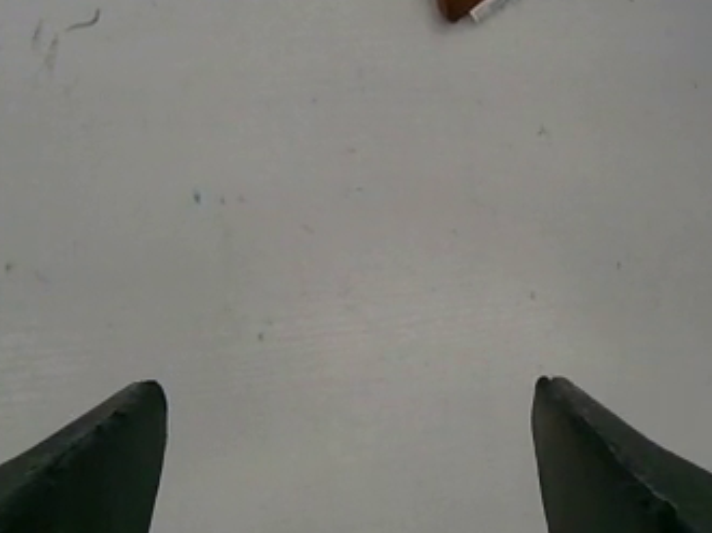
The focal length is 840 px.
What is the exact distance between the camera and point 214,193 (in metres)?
0.354

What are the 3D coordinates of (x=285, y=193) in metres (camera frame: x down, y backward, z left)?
(-0.031, -0.359, 0.029)

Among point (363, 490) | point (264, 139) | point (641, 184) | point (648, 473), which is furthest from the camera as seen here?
point (641, 184)

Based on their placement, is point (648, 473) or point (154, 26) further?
point (154, 26)

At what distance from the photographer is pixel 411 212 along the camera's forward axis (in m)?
0.366

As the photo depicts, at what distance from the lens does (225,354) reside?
34.1 cm

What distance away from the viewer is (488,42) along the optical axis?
1.280 ft

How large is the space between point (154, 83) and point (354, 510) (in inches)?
7.72

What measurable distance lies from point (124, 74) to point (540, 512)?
0.832ft

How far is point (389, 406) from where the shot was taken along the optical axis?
34.7 cm

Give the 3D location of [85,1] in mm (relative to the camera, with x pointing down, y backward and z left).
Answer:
(-114, -364, 116)

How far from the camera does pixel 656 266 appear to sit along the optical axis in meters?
0.379

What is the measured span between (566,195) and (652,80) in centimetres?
7.8

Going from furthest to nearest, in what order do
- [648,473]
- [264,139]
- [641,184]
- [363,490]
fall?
[641,184] → [264,139] → [363,490] → [648,473]

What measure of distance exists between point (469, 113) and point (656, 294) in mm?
119

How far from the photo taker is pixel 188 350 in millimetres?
339

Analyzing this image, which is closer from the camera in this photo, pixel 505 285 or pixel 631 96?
pixel 505 285

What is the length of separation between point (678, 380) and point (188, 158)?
235 millimetres

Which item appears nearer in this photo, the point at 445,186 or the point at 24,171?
the point at 24,171

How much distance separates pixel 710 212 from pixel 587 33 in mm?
104

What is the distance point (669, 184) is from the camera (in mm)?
389

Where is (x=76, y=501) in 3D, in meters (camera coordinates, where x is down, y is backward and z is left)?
(0.029, -0.106, 0.034)

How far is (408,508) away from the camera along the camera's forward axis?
33.9 centimetres
